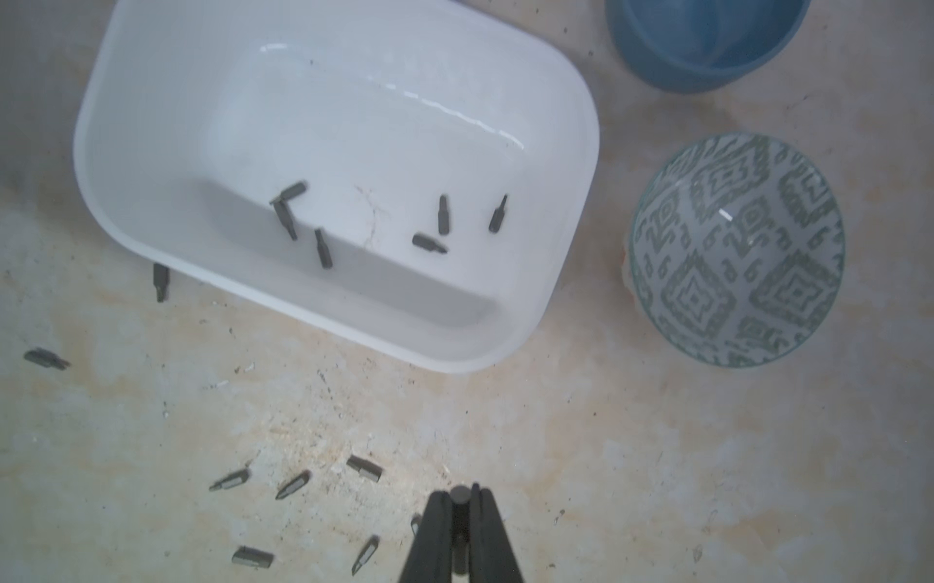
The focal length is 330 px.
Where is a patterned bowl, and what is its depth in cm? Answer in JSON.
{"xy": [737, 253], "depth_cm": 21.6}
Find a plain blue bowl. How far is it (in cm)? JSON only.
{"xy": [689, 45], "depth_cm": 22.7}
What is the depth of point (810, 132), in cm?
23.4
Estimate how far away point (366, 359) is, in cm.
22.5
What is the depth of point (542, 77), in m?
0.17
